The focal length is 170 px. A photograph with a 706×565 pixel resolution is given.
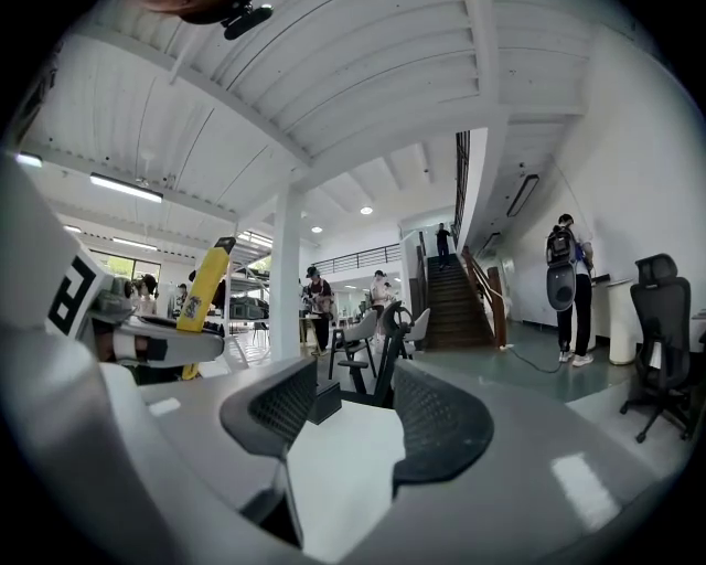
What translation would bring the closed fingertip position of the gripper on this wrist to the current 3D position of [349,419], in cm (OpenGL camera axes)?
(-1.9, -36.9, -29.7)

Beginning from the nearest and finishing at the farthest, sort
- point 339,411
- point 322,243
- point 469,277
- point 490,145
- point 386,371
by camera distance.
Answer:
point 339,411, point 386,371, point 490,145, point 469,277, point 322,243

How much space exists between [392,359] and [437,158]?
255.11 inches

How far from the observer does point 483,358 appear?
183.9cm

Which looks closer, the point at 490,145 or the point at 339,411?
the point at 339,411

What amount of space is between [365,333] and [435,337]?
6.832ft

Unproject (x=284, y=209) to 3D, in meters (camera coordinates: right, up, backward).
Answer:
(-0.852, 0.791, -1.751)

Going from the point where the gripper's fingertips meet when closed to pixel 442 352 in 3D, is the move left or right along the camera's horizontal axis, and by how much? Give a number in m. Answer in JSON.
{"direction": "right", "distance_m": 1.398}

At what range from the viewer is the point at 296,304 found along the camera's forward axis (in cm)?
170.4

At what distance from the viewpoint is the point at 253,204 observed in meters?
2.261

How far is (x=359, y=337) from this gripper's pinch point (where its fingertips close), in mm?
1488

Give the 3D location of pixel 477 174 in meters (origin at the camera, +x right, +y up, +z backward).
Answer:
(1.667, 1.435, -1.808)

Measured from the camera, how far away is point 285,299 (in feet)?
5.216

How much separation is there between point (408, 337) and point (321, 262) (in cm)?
729.9

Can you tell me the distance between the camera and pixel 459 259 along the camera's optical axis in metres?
5.208

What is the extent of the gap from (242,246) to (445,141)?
5.882 meters

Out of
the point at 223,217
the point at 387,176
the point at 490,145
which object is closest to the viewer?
the point at 490,145

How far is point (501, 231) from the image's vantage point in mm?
3555

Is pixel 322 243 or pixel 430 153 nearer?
pixel 430 153

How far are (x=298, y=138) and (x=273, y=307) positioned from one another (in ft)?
5.962

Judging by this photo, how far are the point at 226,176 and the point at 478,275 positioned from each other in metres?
4.982

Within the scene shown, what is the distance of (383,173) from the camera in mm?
5481

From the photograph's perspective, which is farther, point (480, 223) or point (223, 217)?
point (480, 223)

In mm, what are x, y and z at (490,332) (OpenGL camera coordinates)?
(2315, -966, -2373)

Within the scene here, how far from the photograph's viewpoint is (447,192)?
19.430 ft

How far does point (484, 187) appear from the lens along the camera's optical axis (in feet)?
6.086

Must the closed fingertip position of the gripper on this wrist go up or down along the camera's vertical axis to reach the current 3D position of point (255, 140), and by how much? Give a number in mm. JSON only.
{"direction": "up", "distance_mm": 1528}
